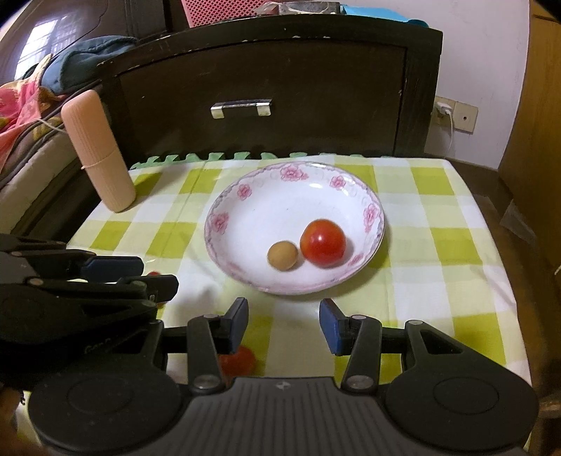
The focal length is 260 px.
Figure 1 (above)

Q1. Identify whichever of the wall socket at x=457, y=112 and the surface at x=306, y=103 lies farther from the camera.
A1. The wall socket at x=457, y=112.

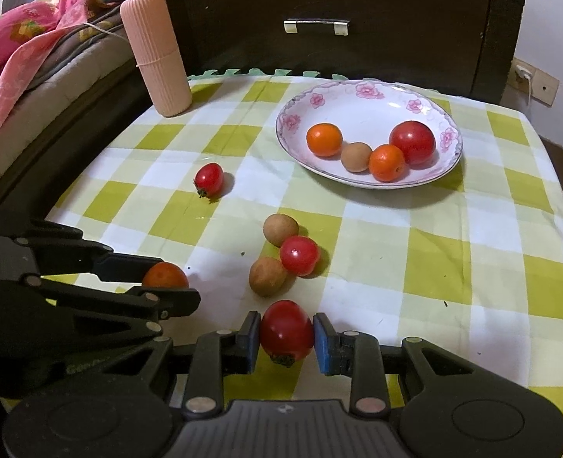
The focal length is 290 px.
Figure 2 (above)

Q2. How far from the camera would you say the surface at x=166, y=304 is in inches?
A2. About 5.8 inches.

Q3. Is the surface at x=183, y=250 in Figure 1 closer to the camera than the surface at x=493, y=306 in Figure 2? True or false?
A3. False.

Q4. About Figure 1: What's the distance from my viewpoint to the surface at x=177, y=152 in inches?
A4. About 17.0 inches.

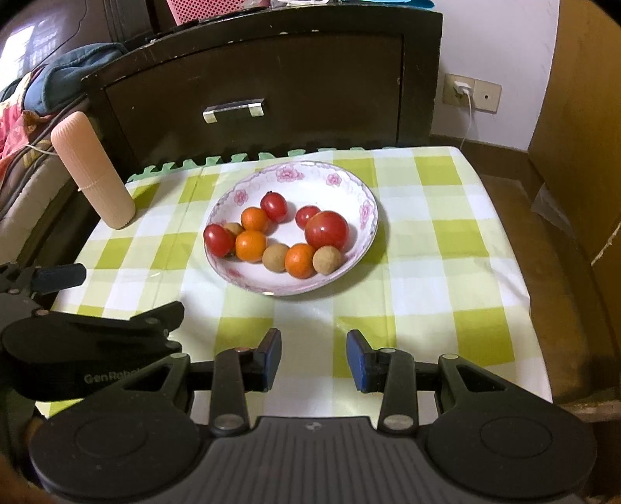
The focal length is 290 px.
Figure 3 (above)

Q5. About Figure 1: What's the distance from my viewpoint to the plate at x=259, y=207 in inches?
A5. About 12.2 inches.

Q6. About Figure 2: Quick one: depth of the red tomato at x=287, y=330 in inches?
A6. About 5.1 inches.

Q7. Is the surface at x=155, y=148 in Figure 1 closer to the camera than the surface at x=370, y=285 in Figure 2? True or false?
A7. False.

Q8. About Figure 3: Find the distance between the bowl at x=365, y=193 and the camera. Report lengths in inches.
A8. About 11.8 inches.

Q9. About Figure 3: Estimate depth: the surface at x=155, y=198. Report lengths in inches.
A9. About 15.6 inches.

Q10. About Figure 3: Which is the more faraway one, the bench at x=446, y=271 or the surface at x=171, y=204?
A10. The surface at x=171, y=204.

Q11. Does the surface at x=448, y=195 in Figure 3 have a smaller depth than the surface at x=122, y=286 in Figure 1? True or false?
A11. False.

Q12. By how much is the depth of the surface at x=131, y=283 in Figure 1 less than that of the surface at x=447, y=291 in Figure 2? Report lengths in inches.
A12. 2.3 inches.

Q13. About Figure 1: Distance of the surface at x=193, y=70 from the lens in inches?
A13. About 12.2 inches.

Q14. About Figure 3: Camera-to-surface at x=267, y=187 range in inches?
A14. About 13.7 inches.

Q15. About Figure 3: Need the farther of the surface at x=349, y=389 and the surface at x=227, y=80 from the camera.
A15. The surface at x=227, y=80.

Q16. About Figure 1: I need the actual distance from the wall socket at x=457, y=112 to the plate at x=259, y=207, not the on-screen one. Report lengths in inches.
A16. About 27.9 inches.

